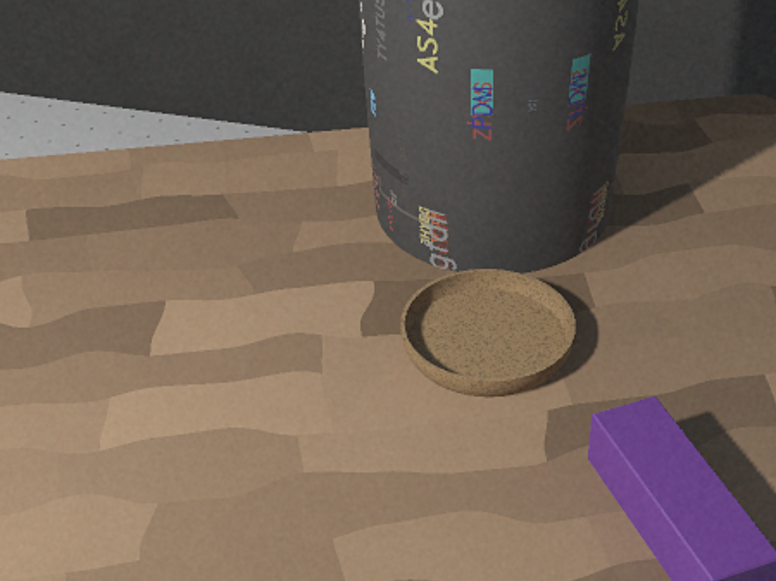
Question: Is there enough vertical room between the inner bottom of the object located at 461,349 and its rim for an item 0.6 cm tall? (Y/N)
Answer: Y

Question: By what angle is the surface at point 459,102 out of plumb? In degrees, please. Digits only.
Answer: 1

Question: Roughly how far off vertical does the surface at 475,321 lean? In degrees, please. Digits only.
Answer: 90

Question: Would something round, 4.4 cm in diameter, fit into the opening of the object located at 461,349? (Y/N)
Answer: Y

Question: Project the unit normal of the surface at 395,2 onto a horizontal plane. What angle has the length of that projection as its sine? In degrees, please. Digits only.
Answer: 89

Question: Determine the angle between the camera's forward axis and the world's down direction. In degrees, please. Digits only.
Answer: 51

